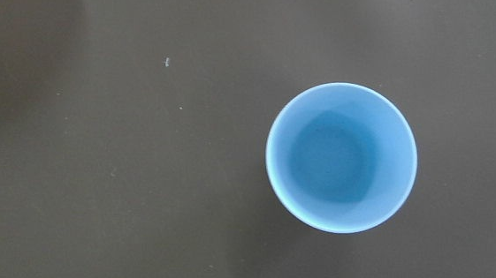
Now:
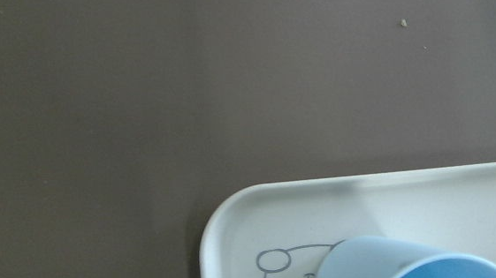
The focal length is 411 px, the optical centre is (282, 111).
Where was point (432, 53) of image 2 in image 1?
out of view
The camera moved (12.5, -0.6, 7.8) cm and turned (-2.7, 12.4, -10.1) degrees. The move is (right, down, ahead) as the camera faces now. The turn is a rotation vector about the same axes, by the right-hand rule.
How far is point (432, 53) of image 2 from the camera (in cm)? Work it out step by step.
Same point in image 1: out of view, so can't triangulate
Depth by eye ~ 27.7 cm
